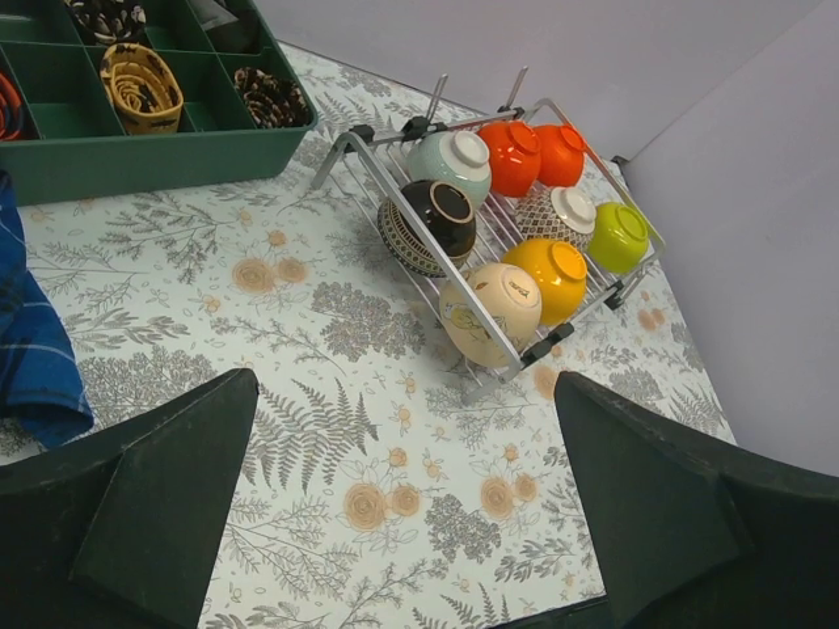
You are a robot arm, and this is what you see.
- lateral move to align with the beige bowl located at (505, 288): Right: 0.093 metres.
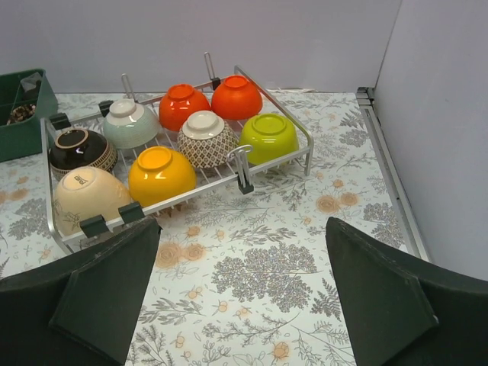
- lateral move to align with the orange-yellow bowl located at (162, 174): Left: 0.122 metres.
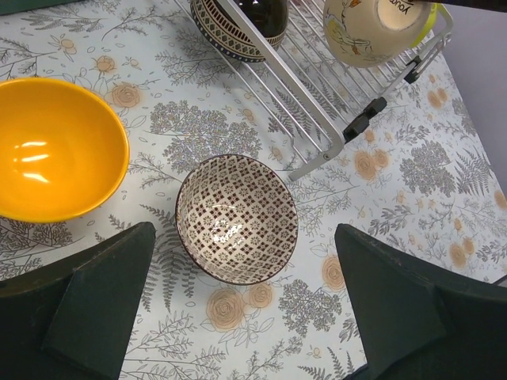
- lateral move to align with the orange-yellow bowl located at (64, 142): Left: 0.152 metres.
